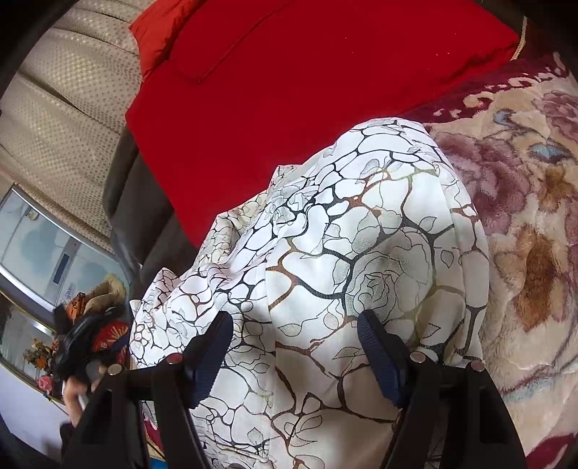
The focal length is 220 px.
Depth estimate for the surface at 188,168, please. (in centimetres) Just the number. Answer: 42.7
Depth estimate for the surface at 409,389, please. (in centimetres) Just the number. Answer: 6.1
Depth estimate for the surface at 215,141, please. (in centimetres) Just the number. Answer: 38.6
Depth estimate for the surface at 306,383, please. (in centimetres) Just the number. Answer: 10.7
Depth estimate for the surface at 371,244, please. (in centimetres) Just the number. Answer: 12.0
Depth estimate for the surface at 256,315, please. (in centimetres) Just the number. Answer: 13.4
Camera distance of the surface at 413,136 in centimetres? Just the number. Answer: 13.8
